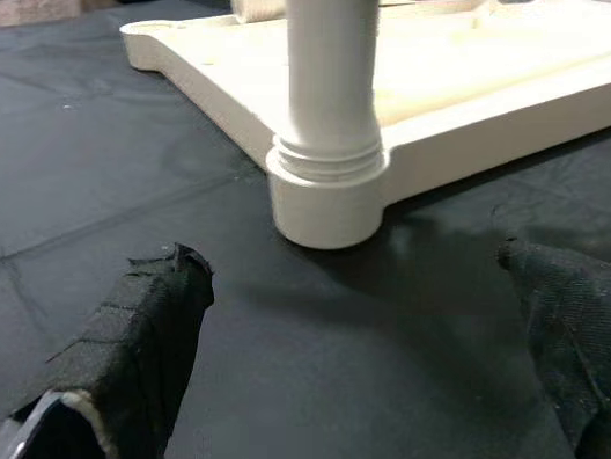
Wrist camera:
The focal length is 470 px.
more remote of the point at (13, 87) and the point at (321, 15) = point at (13, 87)
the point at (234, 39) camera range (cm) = 40.2
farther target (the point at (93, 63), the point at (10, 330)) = point at (93, 63)
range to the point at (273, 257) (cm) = 19.8
